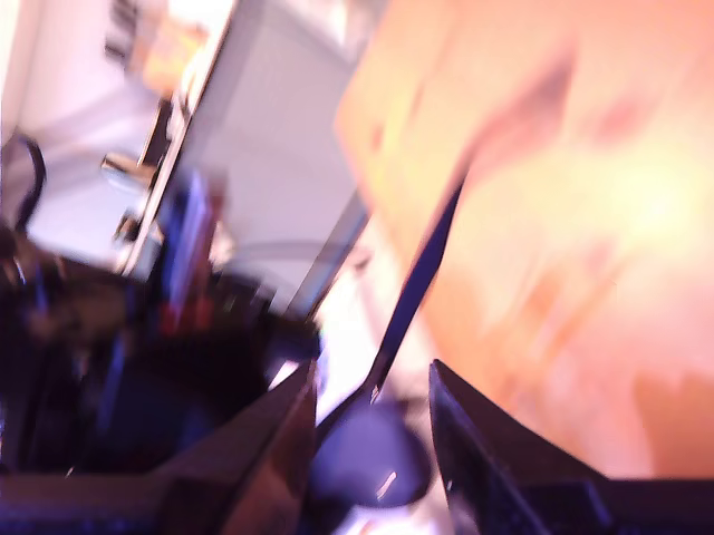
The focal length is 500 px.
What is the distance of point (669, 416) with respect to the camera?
9.02 inches

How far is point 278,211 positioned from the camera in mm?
2157

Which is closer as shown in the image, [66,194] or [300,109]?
[300,109]

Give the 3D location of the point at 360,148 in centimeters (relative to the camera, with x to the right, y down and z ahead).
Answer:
(-0.5, -16.2, 67.0)

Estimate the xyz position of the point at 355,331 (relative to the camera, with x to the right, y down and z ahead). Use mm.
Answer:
(-9, 62, 508)

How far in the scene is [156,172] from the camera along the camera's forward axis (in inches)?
83.97

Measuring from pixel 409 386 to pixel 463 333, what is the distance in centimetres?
7.0

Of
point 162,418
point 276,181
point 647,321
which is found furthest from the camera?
point 276,181

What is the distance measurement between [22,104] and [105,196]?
1.567 feet

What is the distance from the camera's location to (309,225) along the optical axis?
2.221m

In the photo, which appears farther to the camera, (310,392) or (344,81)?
(344,81)

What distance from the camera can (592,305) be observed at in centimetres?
28.3

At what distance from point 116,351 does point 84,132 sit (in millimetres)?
2388

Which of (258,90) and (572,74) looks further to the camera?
(258,90)

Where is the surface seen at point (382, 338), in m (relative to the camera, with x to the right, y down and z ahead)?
(0.016, 0.063, 0.465)

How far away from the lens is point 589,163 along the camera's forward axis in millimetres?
318

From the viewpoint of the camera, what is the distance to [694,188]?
253 millimetres

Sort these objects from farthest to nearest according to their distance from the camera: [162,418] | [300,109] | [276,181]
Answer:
[276,181]
[300,109]
[162,418]

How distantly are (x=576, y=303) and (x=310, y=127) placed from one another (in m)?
1.815

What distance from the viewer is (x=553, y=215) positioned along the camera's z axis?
331 millimetres

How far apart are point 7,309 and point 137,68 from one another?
2.205 m

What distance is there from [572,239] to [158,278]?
9.44 inches

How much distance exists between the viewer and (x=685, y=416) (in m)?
0.224
